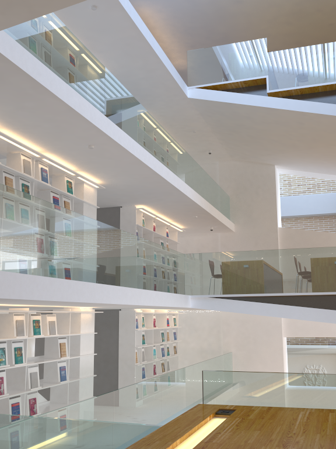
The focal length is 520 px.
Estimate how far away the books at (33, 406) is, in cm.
659.9
